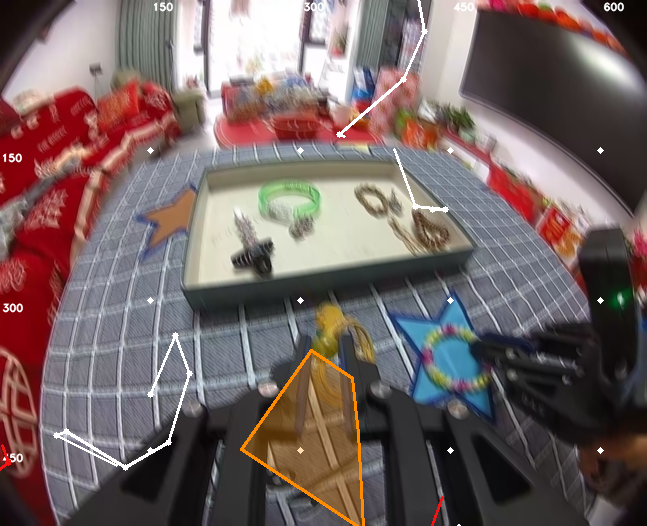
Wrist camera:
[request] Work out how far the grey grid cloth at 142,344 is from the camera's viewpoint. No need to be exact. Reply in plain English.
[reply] Roughly 16 cm from the viewpoint.
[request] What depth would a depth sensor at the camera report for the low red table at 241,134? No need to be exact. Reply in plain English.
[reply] I'd estimate 82 cm.
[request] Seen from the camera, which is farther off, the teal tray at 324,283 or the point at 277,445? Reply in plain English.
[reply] The teal tray at 324,283 is further.
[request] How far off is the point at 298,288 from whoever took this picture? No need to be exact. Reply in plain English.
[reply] About 20 cm from the camera.
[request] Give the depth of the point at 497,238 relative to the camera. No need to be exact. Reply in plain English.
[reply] Looks like 32 cm.
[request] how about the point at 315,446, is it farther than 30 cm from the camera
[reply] No
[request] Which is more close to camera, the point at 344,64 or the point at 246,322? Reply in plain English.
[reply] The point at 246,322 is closer.
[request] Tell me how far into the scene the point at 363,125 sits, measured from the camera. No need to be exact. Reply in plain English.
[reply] Roughly 95 cm from the viewpoint.
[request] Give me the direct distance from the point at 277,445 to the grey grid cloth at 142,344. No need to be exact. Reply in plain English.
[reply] About 14 cm, straight-line.
